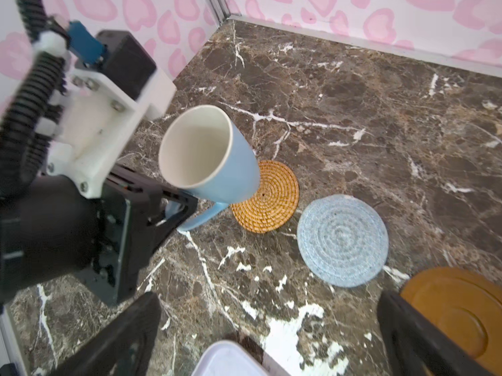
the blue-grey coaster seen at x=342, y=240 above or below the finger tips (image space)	above
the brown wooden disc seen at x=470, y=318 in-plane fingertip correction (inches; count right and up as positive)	7.8, -5.0
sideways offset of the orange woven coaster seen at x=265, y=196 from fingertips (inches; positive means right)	0.1
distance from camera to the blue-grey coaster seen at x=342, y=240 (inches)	11.0
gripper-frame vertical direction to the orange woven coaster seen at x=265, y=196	down
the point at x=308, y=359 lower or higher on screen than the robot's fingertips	lower
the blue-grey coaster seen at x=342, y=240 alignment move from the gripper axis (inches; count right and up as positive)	3.8, -4.2
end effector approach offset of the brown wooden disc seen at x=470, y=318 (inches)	2.9
